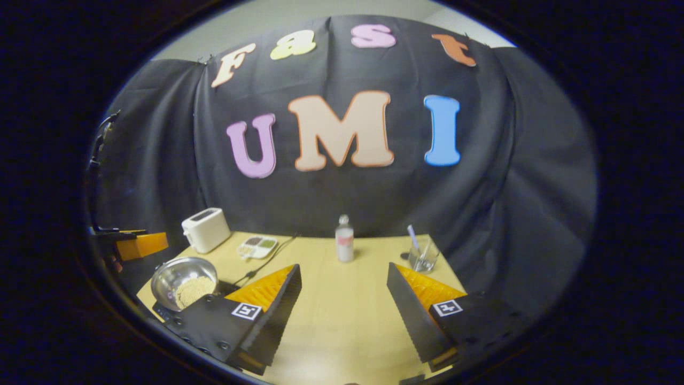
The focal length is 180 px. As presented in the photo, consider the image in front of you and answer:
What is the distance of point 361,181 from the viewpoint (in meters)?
0.638

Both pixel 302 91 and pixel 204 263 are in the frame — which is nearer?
pixel 204 263

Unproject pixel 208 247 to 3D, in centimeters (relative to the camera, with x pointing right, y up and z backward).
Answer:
(-60.8, -25.8, -56.5)

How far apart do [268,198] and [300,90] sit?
0.540 m

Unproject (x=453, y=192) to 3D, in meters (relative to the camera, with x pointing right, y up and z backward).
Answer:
(0.436, 0.018, -0.579)

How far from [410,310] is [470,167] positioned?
0.670m

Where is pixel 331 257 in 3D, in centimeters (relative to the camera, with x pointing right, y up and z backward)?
(-4.0, -24.1, -56.8)

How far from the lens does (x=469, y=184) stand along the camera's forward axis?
21.52 inches

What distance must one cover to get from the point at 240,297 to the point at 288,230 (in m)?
0.749

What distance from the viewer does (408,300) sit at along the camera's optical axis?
8.5 centimetres

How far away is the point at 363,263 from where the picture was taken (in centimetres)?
52.0

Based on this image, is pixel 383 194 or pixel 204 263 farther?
pixel 383 194

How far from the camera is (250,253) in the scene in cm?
58.1

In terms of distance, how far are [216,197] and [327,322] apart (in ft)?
2.931

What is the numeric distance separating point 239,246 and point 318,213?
0.400m

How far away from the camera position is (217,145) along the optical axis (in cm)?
65.0

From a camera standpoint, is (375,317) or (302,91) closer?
(375,317)

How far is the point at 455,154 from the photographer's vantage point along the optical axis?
0.526 meters

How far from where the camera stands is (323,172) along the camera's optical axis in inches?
25.36

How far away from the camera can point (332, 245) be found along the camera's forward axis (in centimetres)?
64.7

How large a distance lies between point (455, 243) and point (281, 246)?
0.764m
